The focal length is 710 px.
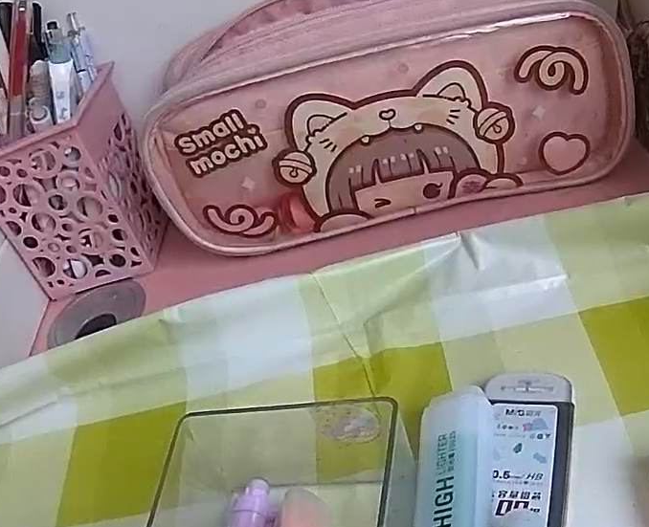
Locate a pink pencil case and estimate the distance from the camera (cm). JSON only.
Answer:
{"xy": [390, 127], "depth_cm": 31.0}

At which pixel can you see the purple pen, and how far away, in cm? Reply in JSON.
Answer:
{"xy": [246, 519], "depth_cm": 22.6}

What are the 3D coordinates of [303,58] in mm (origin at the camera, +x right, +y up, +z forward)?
(-8, 86, 289)

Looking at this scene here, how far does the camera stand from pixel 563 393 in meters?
0.238

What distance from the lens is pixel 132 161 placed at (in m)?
0.389

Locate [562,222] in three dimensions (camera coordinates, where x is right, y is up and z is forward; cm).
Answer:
(9.6, 1.9, 28.0)

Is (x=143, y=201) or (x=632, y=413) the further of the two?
(x=143, y=201)

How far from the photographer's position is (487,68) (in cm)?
29.7

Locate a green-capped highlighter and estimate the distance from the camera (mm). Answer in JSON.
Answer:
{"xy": [447, 491], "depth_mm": 205}

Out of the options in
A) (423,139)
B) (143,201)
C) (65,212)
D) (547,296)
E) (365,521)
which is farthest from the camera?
(143,201)

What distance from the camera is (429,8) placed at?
29.4 centimetres

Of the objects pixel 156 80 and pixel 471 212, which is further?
pixel 156 80

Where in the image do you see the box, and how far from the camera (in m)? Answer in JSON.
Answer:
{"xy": [284, 424], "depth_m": 0.257}

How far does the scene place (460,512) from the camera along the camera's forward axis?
19.7cm

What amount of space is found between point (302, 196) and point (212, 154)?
4.6cm

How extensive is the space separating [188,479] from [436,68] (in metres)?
0.197

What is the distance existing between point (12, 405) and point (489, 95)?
0.254 meters

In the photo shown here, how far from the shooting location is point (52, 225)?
0.368m

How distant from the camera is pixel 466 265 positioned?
0.978 feet

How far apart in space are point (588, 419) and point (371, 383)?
84mm

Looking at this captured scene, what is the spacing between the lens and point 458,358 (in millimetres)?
273
